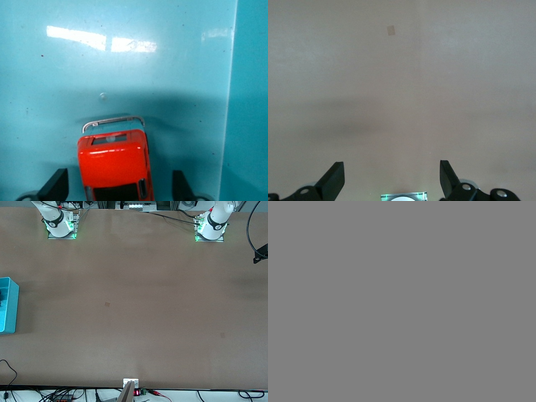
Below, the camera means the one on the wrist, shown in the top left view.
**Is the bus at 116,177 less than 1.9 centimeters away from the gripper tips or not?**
No.

